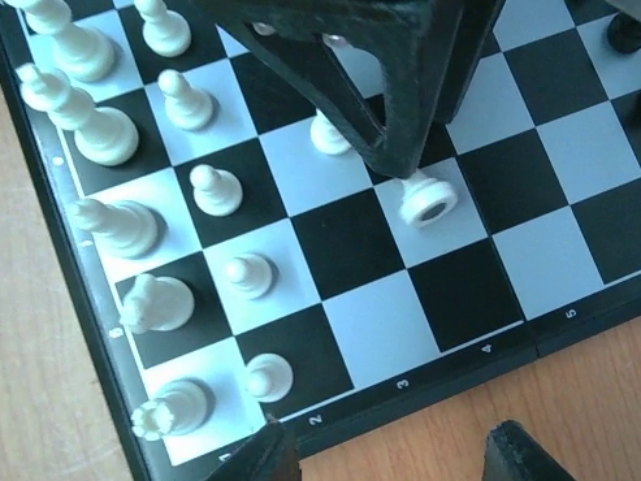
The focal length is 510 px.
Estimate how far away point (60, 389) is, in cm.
18.2
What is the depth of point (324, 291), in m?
0.18
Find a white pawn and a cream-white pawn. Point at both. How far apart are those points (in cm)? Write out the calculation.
White pawn: at (167, 33), depth: about 17.5 cm
Cream-white pawn: at (190, 107), depth: about 17.1 cm
Difference in the image plane: about 2.9 cm
Depth difference = 17.5 - 17.1 = 0.4 cm
Total distance = sqrt(difference in the image plane^2 + depth difference^2) = sqrt(2.9^2 + 0.4^2) = 2.9 cm
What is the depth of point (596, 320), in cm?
18.1
